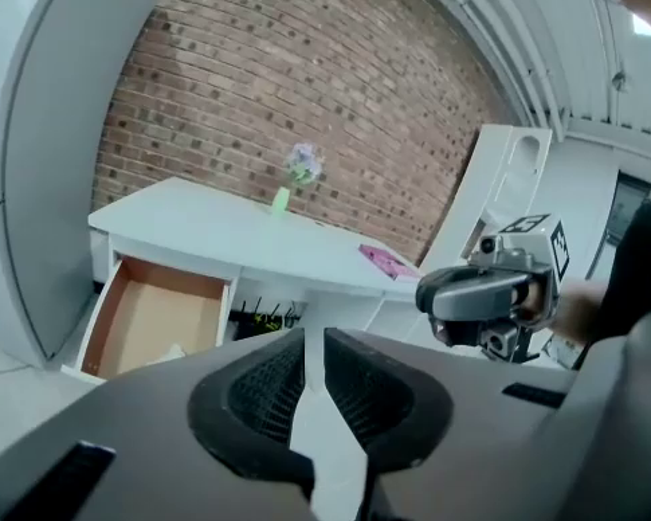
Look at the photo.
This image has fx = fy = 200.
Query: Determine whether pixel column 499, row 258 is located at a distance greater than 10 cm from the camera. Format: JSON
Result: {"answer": true}
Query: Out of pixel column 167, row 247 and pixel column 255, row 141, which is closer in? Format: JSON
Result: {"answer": "pixel column 167, row 247"}
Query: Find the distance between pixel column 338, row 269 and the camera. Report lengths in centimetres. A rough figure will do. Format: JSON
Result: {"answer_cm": 66}
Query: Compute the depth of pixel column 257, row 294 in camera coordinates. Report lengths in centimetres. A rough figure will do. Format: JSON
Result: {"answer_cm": 118}
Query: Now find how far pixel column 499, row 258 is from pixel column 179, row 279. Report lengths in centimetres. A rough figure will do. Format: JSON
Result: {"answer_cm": 71}
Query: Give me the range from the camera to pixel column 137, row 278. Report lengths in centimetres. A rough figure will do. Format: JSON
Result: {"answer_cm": 48}
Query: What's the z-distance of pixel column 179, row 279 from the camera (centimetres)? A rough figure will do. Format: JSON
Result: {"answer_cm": 53}
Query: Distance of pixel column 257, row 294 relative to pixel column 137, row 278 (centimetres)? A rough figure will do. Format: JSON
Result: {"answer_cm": 73}
